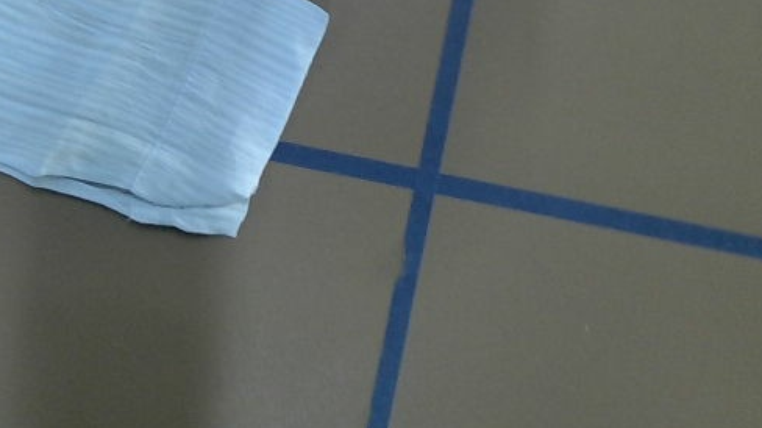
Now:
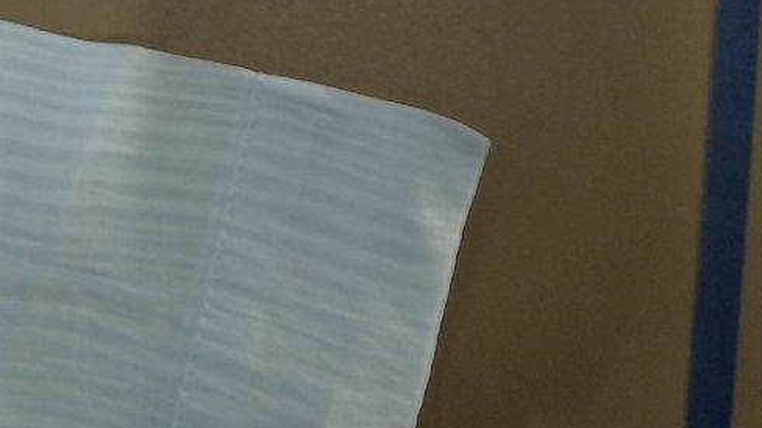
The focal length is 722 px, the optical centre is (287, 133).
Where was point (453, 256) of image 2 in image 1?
[307, 68]
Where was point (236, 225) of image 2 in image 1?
[211, 38]
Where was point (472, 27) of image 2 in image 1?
out of view
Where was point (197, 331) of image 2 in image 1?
[186, 82]
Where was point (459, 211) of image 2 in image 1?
[313, 48]
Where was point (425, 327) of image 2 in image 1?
[289, 98]
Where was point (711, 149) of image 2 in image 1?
[435, 38]
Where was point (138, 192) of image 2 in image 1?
[169, 16]
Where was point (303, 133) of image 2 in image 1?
[248, 1]
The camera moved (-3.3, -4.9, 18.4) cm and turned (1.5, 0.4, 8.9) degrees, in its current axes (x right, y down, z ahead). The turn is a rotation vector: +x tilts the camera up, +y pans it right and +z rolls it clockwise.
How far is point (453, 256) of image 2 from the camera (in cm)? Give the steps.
In image 1: (307, 68)
Lens distortion: small
Corrected for the turn = (307, 68) rotated by (-1.5, -0.4, -8.9) degrees = (293, 85)
Parallax in y = 85 - 256 = -171 px
Pixels from centre = 85 - 133 = -48 px
Depth = (focal length * move down - pixels from centre * move ahead) / parallax = (722 * (-4.9) - (-48) * 18.4) / (-171) = (-3537.8 - (-883.2)) / (-171) = -2654.6 / (-171) = 15.5 cm
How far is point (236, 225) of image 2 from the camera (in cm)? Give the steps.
In image 1: (211, 38)
Lens distortion: small
Corrected for the turn = (211, 38) rotated by (-1.5, -0.4, -8.9) degrees = (194, 70)
Parallax in y = 70 - 225 = -155 px
Pixels from centre = 70 - 133 = -63 px
Depth = (focal length * move down - pixels from centre * move ahead) / parallax = (722 * (-4.9) - (-63) * 18.4) / (-155) = (-3537.8 - (-1159.2)) / (-155) = -2378.6 / (-155) = 15.3 cm
